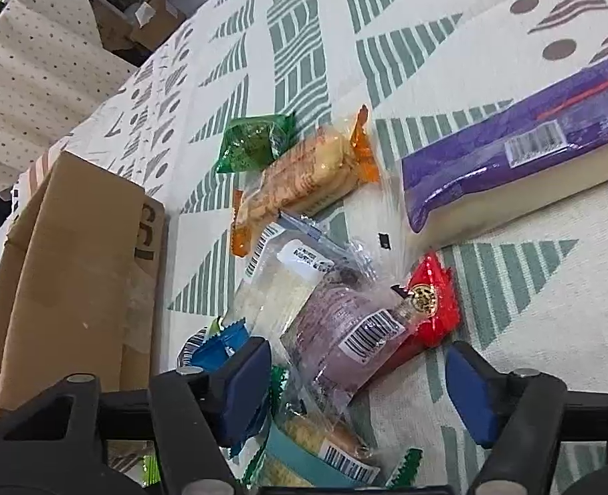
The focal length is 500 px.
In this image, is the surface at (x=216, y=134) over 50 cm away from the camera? no
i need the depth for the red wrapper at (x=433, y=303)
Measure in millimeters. Maybe 175 mm.
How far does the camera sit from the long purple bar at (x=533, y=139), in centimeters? Roughly 16.2 cm from the viewpoint.
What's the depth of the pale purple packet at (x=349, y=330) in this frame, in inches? 6.9 in or so.
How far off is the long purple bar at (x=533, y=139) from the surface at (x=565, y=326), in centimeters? 6.7 cm
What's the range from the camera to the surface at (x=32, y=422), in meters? 0.078 m, roughly.
